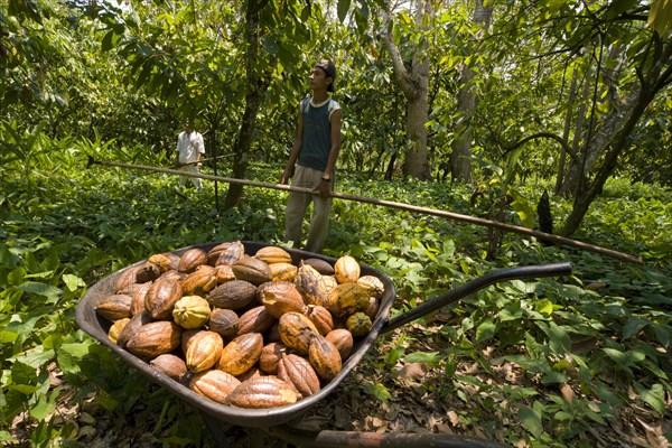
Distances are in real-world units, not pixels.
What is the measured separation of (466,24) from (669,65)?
1.98 m

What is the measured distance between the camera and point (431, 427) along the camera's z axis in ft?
6.00

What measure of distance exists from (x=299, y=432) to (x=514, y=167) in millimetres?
2396

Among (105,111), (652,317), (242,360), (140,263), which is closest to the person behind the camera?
(242,360)

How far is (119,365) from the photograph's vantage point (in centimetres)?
185

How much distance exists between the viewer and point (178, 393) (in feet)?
3.89

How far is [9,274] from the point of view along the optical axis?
7.59 ft

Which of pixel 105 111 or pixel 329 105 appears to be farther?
pixel 105 111

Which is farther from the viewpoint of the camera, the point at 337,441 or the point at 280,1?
the point at 280,1

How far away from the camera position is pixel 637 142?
368 inches

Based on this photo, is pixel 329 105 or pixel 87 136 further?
pixel 87 136

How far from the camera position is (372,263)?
3.07 meters

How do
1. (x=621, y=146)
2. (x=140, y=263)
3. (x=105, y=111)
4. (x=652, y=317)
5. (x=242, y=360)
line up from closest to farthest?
(x=242, y=360) → (x=140, y=263) → (x=652, y=317) → (x=621, y=146) → (x=105, y=111)

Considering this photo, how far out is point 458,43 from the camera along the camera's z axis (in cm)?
431

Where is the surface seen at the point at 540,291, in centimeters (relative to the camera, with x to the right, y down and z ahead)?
(140, 47, 246)

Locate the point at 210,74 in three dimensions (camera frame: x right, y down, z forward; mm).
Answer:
(-1142, -1355, 3254)

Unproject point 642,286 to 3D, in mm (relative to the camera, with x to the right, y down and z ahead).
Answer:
(2405, 488, 2818)

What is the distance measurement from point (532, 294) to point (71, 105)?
12.2 metres

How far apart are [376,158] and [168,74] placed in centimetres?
724

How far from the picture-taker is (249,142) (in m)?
4.39

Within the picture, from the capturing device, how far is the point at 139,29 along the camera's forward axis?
11.4ft

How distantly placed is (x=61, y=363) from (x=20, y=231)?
2.41 m

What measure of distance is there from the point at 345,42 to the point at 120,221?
520 cm
